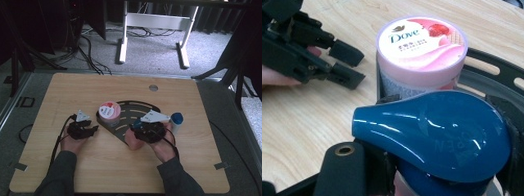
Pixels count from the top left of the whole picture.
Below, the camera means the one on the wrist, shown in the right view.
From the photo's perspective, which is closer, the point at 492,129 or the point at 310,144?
the point at 492,129

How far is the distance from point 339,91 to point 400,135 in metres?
0.23

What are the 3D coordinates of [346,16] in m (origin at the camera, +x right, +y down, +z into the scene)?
(-0.079, -0.141, 0.406)

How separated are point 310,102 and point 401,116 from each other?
0.748 feet

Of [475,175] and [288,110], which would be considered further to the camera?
[288,110]

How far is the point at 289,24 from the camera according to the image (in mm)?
240

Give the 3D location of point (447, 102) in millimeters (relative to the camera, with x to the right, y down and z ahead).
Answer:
(20, 2, 81)

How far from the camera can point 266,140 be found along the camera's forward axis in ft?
0.83

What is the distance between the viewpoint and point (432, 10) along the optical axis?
0.41m

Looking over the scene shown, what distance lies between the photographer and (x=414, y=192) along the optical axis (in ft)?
0.26

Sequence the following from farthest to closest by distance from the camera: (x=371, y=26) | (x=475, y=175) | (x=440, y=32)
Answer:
1. (x=371, y=26)
2. (x=440, y=32)
3. (x=475, y=175)

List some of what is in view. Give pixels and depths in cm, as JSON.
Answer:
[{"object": "pink-lidded Dove jar", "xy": [423, 46], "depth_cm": 23.0}]

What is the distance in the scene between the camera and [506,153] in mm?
71

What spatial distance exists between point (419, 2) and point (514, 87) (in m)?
0.25

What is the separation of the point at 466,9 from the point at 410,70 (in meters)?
0.27

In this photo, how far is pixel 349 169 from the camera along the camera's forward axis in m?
0.07

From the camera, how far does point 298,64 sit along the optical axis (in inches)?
9.04

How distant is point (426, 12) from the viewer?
0.41m
